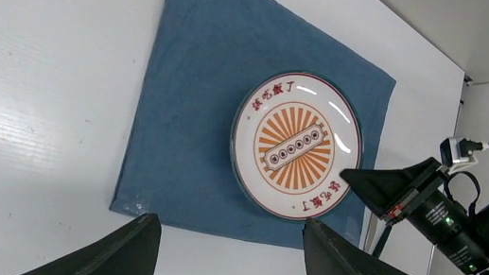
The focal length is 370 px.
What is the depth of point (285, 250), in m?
0.625
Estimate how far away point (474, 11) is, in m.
0.685
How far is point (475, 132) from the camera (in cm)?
92.9
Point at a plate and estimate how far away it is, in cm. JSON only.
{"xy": [295, 131], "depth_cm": 51.7}
